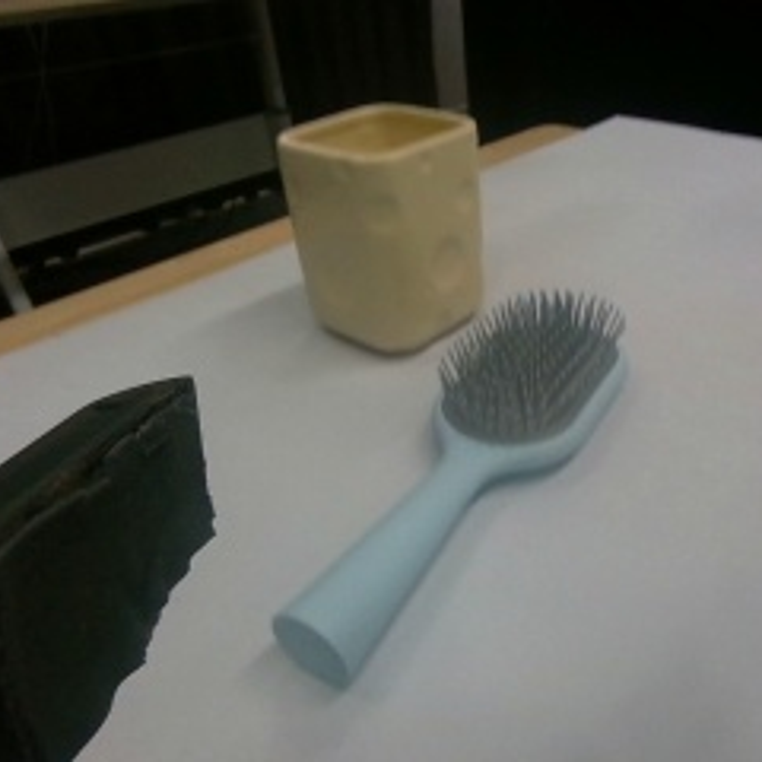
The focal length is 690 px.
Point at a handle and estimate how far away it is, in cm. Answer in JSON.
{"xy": [338, 617], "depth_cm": 20.8}
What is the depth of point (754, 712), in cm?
20.6
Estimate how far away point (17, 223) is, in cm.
154.9
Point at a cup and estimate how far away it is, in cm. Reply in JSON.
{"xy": [379, 163], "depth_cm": 31.6}
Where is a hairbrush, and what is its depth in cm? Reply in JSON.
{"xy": [531, 366], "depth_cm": 30.7}
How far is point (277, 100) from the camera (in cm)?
185.6
